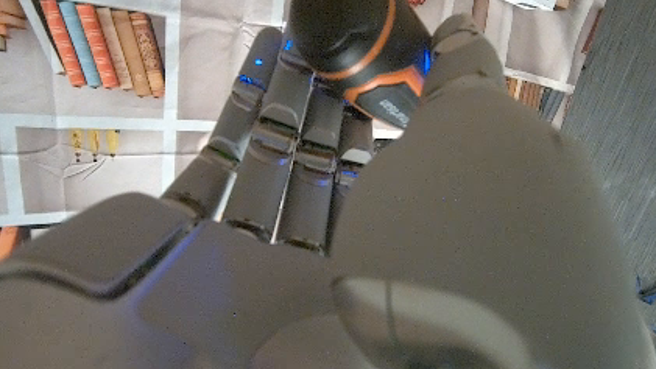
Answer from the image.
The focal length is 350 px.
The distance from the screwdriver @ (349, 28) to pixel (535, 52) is 93.0 cm.
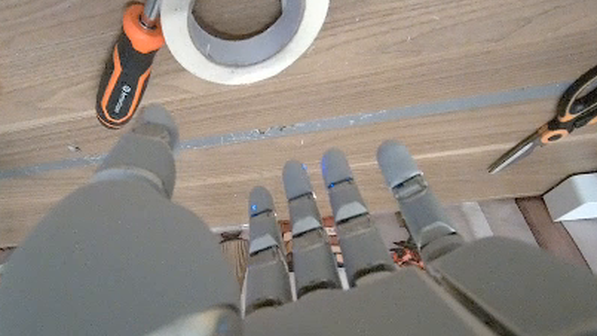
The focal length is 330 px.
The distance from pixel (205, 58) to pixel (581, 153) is 52.1 cm.
